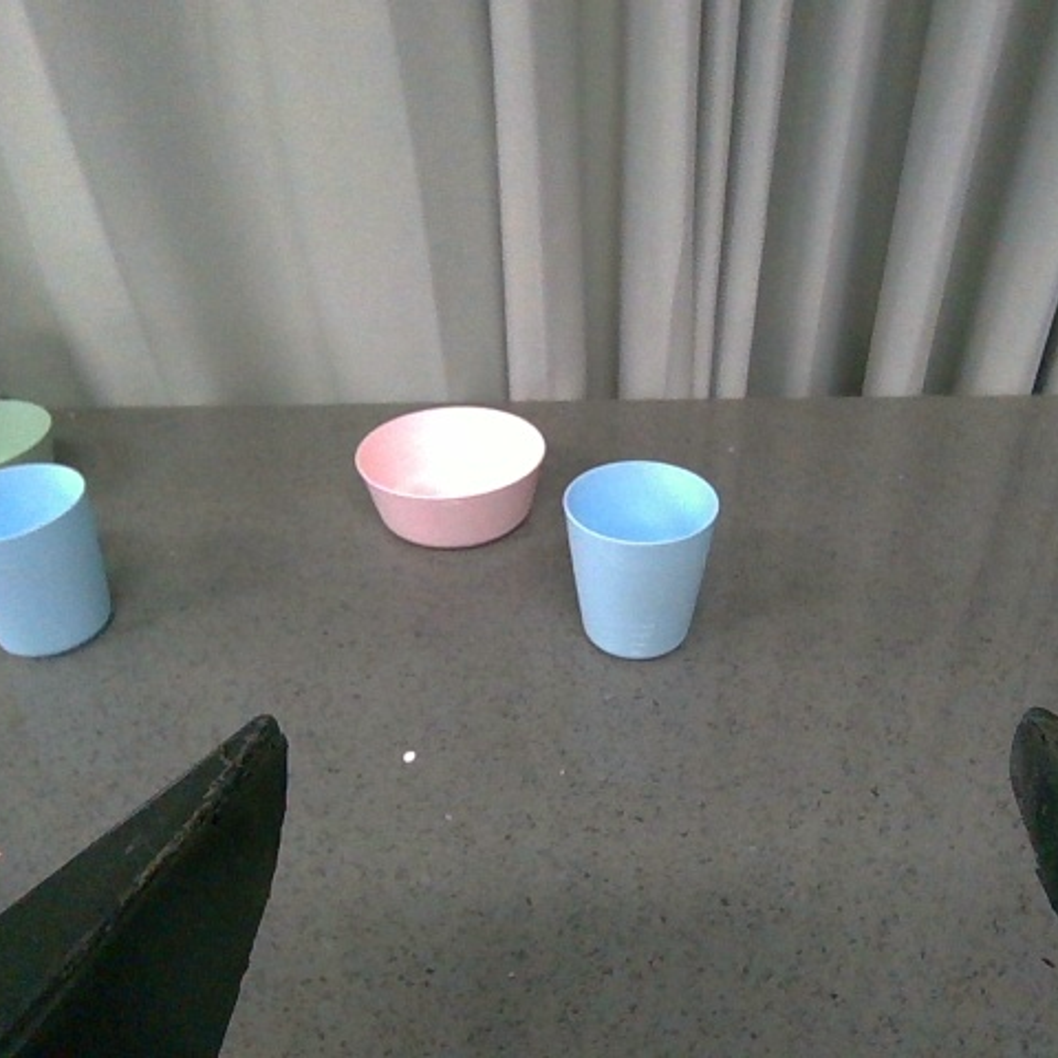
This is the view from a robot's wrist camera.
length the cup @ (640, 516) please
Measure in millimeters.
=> Somewhere around 103 mm.
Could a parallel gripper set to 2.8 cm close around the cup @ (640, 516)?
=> No.
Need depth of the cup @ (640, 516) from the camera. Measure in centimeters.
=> That's 47.4 cm.
